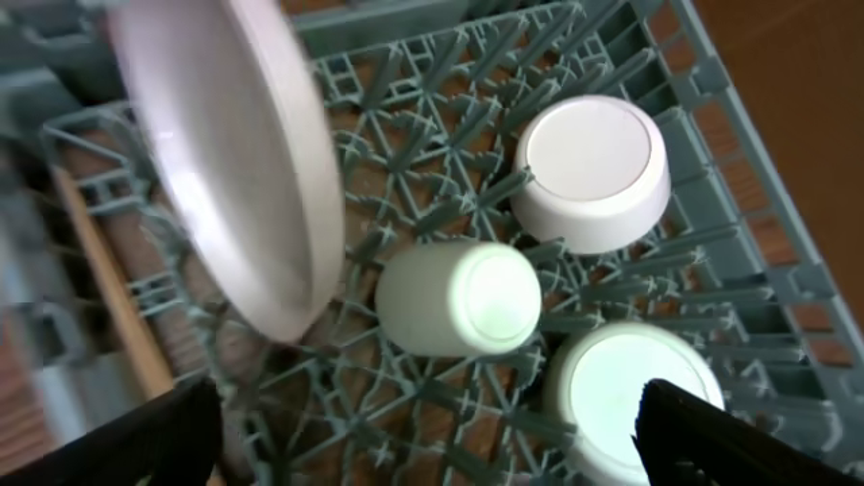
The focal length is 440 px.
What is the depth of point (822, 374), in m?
0.35
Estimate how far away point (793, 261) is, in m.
0.35
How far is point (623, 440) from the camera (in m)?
0.27
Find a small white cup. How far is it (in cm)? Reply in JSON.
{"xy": [456, 292], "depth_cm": 21.4}
